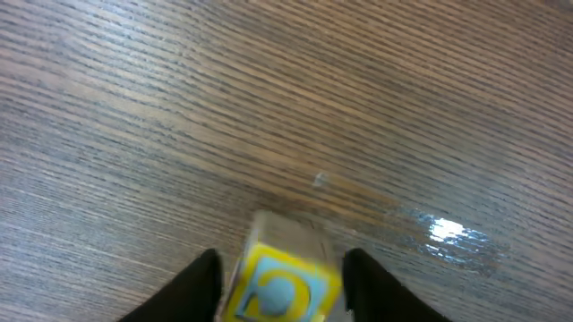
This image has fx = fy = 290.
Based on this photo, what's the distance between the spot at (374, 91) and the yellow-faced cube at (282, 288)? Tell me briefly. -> Roughly 8 cm in a straight line.
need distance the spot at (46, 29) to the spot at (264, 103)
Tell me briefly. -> approx 8 cm
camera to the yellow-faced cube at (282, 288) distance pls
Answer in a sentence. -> I'd say 9 cm.
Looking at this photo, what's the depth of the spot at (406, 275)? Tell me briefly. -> Around 12 cm.
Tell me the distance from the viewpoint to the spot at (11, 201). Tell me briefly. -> Depth: 11 cm.
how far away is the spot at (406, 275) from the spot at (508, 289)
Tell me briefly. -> Looks like 5 cm.
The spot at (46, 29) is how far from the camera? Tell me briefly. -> About 10 cm.
